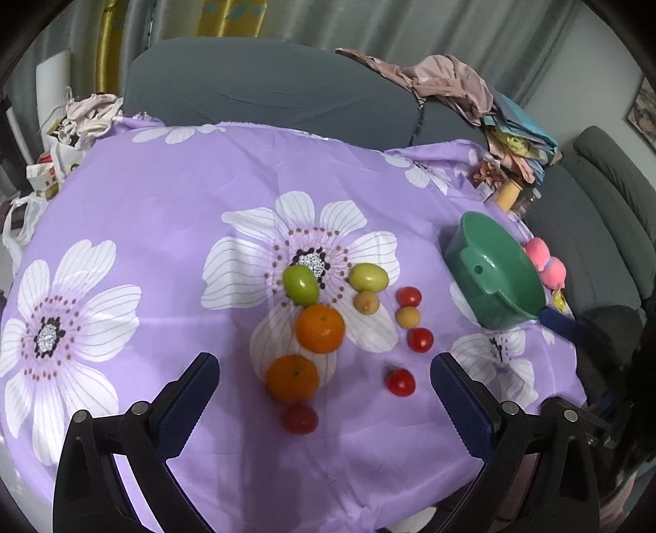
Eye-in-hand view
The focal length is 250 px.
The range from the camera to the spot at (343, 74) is 45.2cm.
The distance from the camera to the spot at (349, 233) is 30.1cm.
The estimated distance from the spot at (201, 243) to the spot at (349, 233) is 17.2cm.
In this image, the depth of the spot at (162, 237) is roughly 24.3cm.
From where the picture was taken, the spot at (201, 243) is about 24.0cm away.
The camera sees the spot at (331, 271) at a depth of 28.9cm.
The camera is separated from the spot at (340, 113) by 51.0cm.
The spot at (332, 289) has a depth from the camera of 28.4cm.
